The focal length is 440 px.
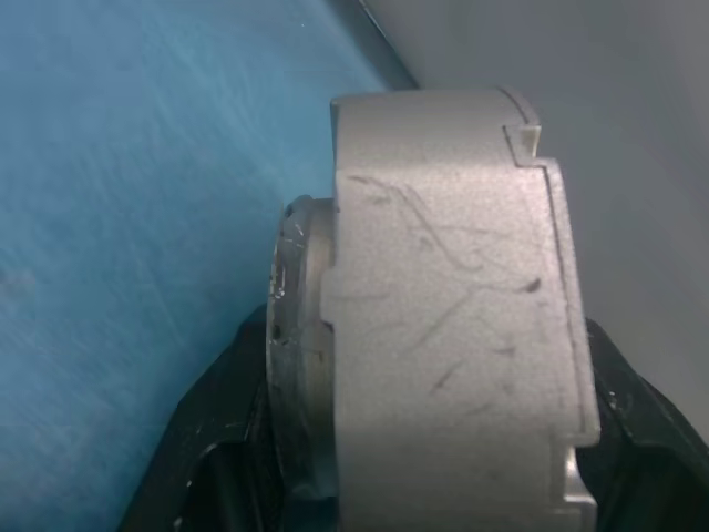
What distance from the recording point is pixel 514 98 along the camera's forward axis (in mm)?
76

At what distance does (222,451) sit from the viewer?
0.062 meters

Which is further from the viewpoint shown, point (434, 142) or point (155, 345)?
point (155, 345)

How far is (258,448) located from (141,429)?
1.04 inches

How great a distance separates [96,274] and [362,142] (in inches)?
2.43

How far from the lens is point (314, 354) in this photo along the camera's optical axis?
0.064m

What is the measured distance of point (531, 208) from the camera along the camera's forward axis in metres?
0.063

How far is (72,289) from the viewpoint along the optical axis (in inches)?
3.29

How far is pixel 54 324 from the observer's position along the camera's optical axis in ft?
0.255

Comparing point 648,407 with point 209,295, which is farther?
point 209,295

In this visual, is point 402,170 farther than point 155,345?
No

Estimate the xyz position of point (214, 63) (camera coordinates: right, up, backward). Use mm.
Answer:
(-57, 83, -175)

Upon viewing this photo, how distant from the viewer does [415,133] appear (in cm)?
6.9

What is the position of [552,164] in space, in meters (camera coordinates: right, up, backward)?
(0.030, 0.016, -0.066)

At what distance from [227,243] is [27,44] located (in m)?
0.068

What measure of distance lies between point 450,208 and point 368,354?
23 mm

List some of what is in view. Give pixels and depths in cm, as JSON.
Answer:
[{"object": "motor housing", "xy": [442, 323], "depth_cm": 5.7}]

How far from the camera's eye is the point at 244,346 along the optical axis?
8.1 centimetres
